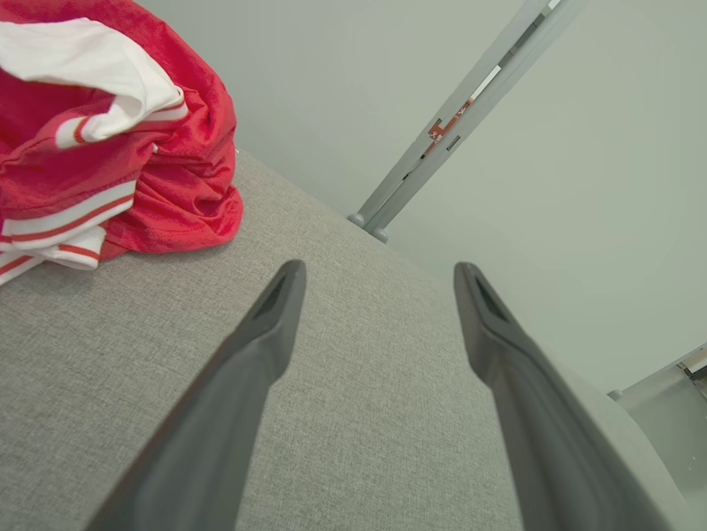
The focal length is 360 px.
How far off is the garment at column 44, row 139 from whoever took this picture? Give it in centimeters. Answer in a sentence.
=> The estimated depth of the garment at column 44, row 139 from the camera is 14.7 cm.
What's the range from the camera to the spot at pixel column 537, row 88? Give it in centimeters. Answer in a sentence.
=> The spot at pixel column 537, row 88 sits 62.5 cm from the camera.
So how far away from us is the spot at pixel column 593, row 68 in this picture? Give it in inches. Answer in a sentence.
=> The spot at pixel column 593, row 68 lies at roughly 23.6 in from the camera.
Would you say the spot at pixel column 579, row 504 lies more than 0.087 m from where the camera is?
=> No.
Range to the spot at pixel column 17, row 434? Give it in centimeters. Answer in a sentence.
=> In this image, the depth of the spot at pixel column 17, row 434 is roughly 15.6 cm.
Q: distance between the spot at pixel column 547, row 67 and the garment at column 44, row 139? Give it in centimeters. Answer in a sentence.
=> The estimated distance from the garment at column 44, row 139 to the spot at pixel column 547, row 67 is 72.1 cm.
